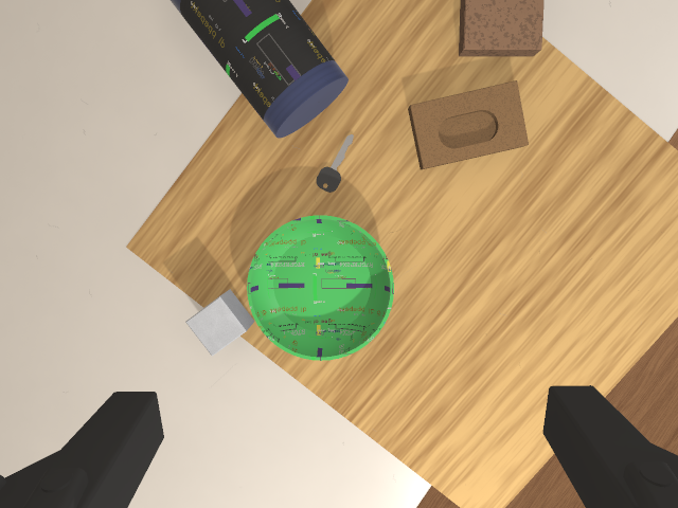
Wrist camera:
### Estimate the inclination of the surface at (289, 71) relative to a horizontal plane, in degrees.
2

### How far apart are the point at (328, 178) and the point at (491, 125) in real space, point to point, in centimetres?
14

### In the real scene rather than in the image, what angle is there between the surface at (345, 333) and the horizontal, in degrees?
45

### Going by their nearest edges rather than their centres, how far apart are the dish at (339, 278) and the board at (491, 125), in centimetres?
7

